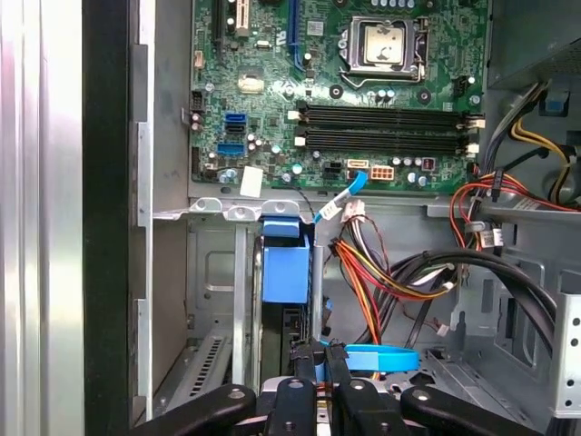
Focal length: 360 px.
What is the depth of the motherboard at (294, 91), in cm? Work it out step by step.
Real span ≈ 24.6 cm
Edge pixels: (191, 88), (481, 97)
Span in the image = √((481 − 191)² + (97 − 88)²) = 290 px
Distance = focal length × real span ÷ span in the image = 360 × 24.6 ÷ 290 = 30.5 cm
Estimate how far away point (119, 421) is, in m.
0.15
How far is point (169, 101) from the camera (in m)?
0.25
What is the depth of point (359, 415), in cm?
9.4
